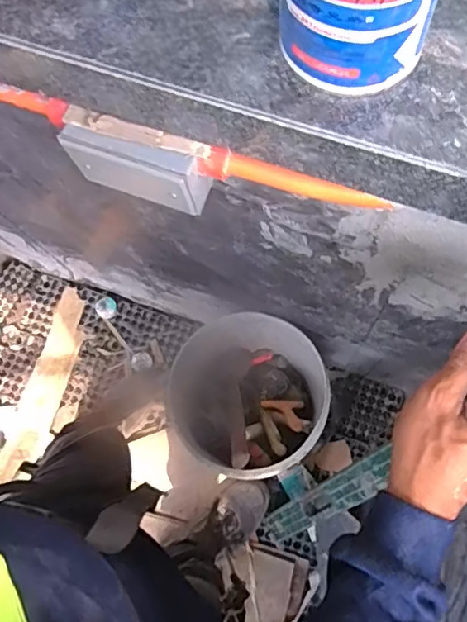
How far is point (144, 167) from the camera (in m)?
0.448
